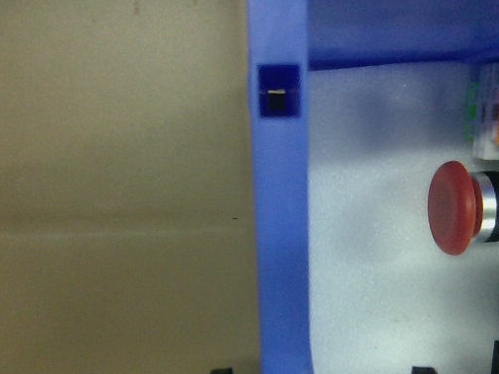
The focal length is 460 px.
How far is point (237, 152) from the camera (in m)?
0.220
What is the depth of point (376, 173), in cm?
21.2
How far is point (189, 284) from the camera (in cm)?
23.3
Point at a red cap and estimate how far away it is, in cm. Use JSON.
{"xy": [456, 209], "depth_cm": 18.0}
